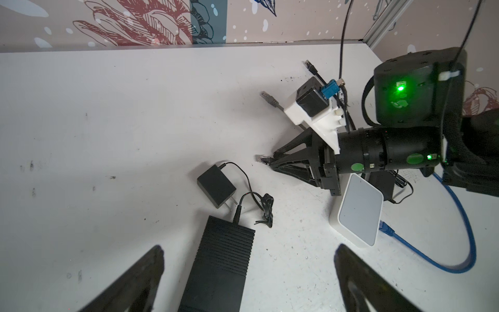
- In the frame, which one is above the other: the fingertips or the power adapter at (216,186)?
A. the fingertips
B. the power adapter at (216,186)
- B
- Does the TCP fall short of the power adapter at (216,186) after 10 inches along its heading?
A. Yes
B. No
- B
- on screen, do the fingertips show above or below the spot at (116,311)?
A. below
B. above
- B
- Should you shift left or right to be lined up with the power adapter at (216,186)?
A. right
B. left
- B
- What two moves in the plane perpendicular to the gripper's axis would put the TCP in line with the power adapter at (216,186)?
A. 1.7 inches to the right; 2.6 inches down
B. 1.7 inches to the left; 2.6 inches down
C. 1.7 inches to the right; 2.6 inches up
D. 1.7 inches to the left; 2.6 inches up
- B
